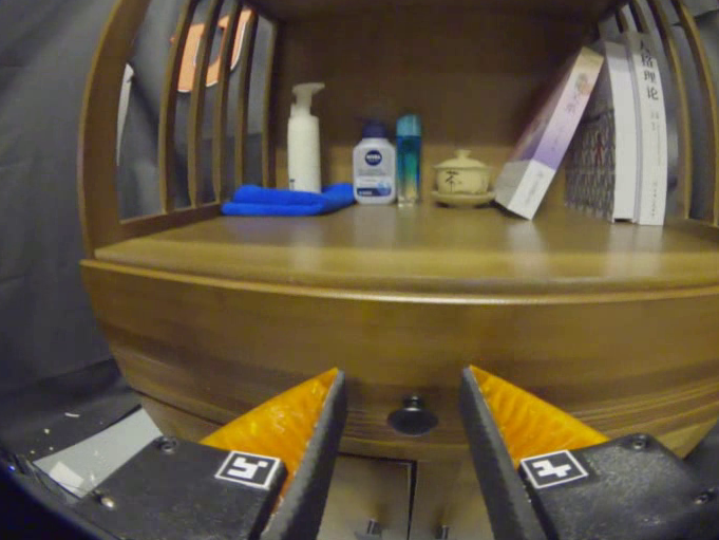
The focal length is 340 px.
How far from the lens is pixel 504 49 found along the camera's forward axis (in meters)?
0.369

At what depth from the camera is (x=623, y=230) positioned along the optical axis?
0.802 ft

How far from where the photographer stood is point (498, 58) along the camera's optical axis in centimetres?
37.8

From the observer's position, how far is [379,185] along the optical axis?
0.451m

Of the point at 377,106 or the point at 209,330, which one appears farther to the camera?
the point at 377,106

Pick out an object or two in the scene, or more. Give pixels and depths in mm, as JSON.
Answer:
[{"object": "small dark round knob", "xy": [414, 415], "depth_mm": 154}, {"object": "folded blue cloth", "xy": [287, 201], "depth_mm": 378}, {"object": "teal bottle", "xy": [408, 159], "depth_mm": 435}, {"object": "wooden countertop", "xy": [438, 250], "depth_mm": 205}, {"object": "white pump bottle", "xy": [304, 140], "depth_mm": 428}, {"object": "small lidded cup", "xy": [461, 173], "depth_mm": 385}]

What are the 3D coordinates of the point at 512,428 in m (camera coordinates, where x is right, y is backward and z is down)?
(0.048, -0.094, 0.063)

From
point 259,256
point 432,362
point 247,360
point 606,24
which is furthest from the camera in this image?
point 606,24

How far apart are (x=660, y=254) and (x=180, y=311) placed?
0.319 meters

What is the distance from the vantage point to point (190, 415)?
0.747 feet

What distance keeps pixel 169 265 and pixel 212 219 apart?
0.201 m

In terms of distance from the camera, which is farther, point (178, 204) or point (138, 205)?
point (138, 205)

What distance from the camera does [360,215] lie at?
1.197 feet

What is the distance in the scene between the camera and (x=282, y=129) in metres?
0.501

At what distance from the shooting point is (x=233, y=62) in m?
0.384

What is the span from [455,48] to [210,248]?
46.6 cm

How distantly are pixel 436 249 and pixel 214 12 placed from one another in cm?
44.3

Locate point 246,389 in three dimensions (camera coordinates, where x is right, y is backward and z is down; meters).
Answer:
(-0.073, -0.195, 0.087)
